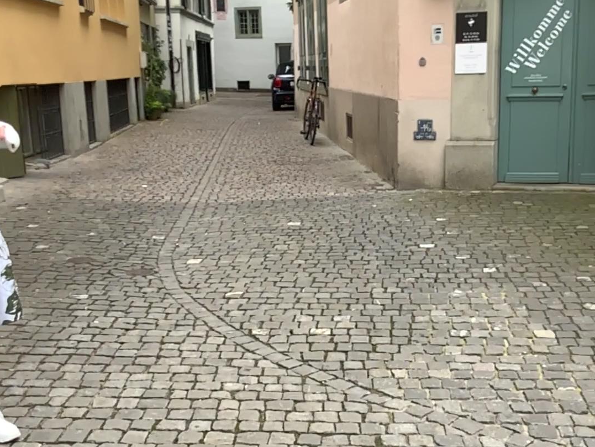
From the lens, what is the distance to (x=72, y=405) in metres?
3.65

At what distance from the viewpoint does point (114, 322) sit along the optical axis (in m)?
4.78

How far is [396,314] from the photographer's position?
4956 millimetres

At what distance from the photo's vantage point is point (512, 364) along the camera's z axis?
4.14 meters

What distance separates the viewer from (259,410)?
11.9 ft

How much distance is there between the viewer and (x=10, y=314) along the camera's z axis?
321 centimetres

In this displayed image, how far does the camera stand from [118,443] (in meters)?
3.29

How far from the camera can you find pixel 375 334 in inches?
182
